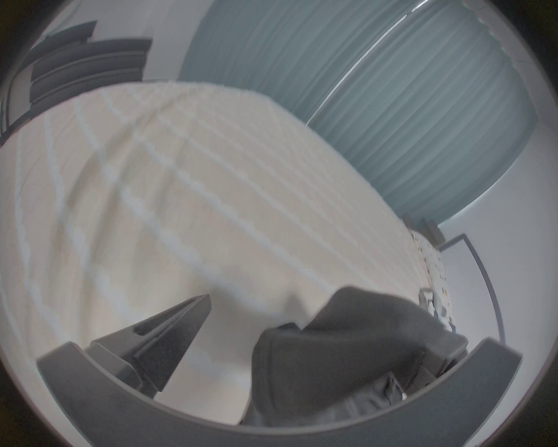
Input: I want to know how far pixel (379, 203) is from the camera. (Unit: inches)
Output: 32.0 in
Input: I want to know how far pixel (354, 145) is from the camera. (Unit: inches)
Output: 43.9 in
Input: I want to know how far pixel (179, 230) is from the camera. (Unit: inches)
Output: 5.6 in
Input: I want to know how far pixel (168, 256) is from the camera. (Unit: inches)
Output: 4.9 in
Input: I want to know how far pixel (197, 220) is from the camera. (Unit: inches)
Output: 6.3 in
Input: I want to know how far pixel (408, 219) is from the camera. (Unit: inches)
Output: 49.8 in
